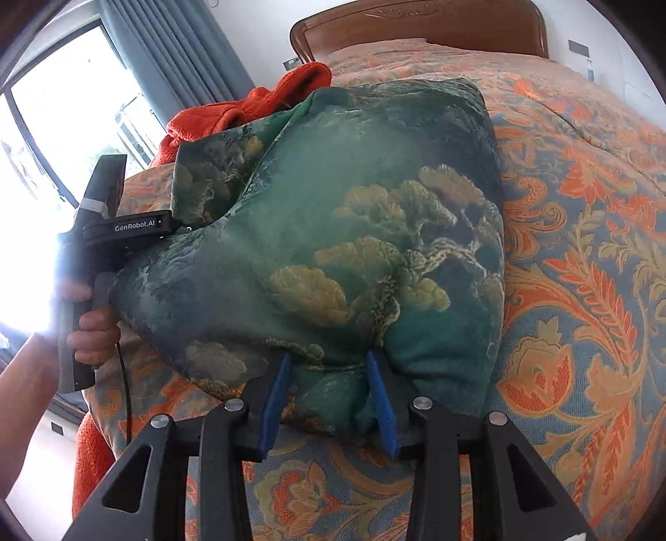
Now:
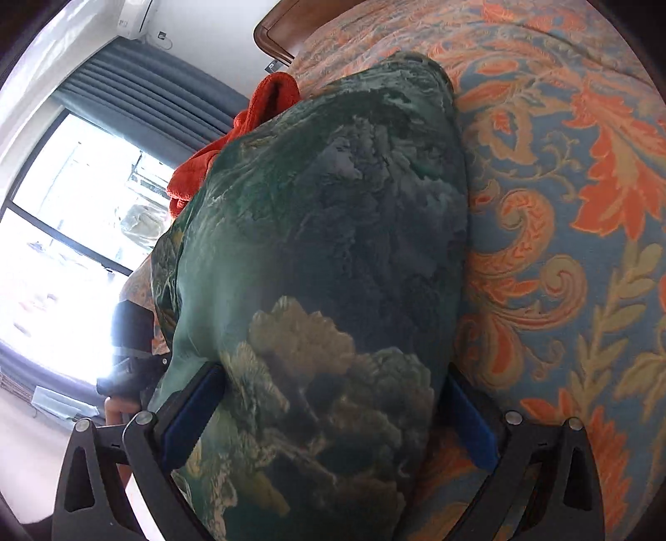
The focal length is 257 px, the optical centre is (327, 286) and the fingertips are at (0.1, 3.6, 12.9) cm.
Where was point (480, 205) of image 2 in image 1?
[505, 179]
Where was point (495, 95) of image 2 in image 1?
[515, 135]
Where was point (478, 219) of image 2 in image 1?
[505, 185]
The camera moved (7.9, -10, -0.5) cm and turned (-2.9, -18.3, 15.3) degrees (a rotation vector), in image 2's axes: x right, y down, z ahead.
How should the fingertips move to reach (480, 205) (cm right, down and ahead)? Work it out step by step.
In image 1: (505, 179)
Lens distortion: too large to triangulate
Depth ≈ 11.2 cm
Right of the camera ≈ 8.0 cm
Down from the camera ≈ -4.2 cm
Offset = (right, down, depth) − fingertips = (8.0, -4.2, 11.2) − (0.1, 3.6, 12.9) = (7.9, -7.8, -1.7) cm
If I closed now, would that point be between the fingertips? no
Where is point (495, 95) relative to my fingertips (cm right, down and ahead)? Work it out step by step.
In image 1: (515, 135)
Lens distortion: too large to triangulate
Depth ≈ 12.2 cm
Right of the camera ≈ 12.8 cm
Down from the camera ≈ -14.5 cm
Offset = (right, down, depth) − fingertips = (12.8, -14.5, 12.2) − (0.1, 3.6, 12.9) = (12.7, -18.1, -0.7) cm
If I closed now, would that point be between the fingertips? no
